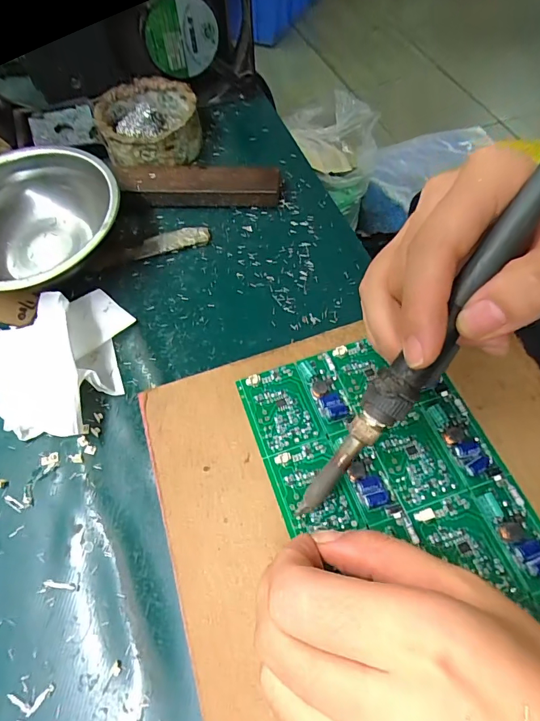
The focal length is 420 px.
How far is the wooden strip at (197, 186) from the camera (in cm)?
33.5
